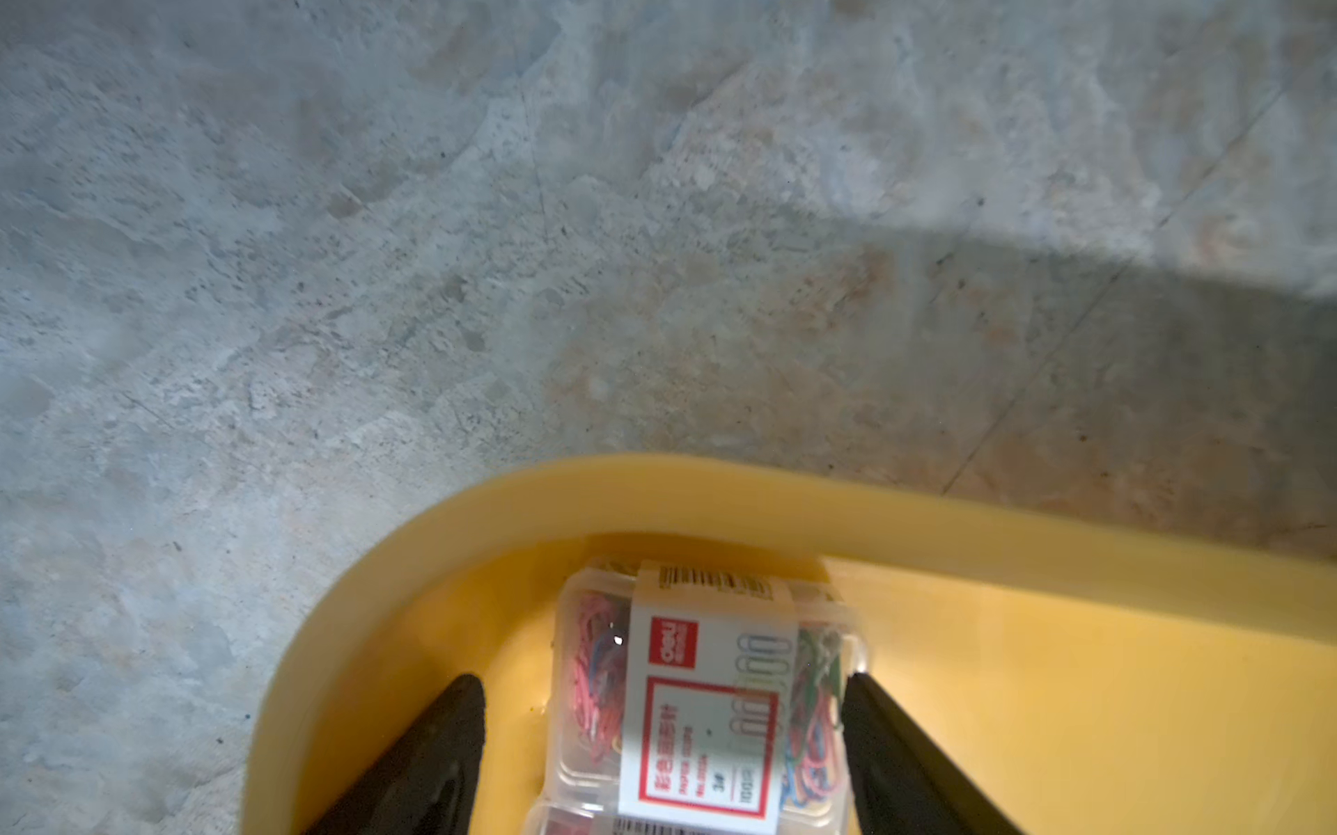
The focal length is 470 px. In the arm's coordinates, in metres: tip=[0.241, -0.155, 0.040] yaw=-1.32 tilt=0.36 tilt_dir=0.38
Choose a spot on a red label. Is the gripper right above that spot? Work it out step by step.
Red label: pixel (670, 633)
Where the gripper would land: (661, 675)
Offset right in the image ≈ 0.002 m
Offset up in the image ≈ 0.009 m
Image right, in the arm's axes = (cos(yaw), sin(yaw)) = (cos(-1.32), sin(-1.32)) = (0.248, -0.969)
Image up, in the arm's axes = (-sin(yaw), cos(yaw)) = (0.969, 0.248)
Move = offset right × image right + offset up × image up = 0.002 × (0.248, -0.969) + 0.009 × (0.969, 0.248) = (0.009, 0.000) m
Goal = tip + move = (0.241, -0.155) + (0.009, 0.000) = (0.250, -0.155) m
Distance to move = √(0.009² + 0.000²) = 0.009 m
Lined up (within 0.02 m)? 0.009 < 0.02, so yes
